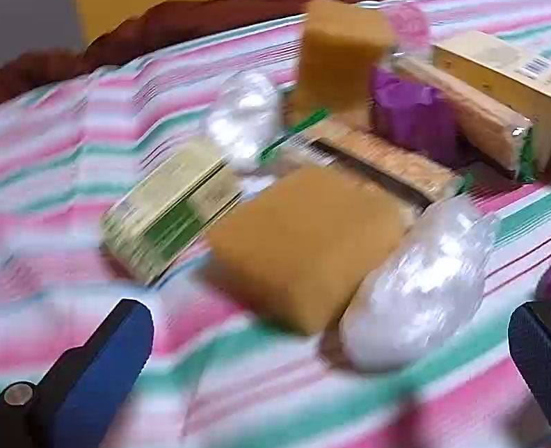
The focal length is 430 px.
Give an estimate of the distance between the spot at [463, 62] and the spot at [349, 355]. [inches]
7.3 in
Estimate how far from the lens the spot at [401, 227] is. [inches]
6.8 in
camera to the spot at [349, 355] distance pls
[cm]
15.2 cm
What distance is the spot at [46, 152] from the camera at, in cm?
29.5 cm
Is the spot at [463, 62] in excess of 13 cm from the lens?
Yes
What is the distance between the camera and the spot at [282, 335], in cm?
17.6 cm
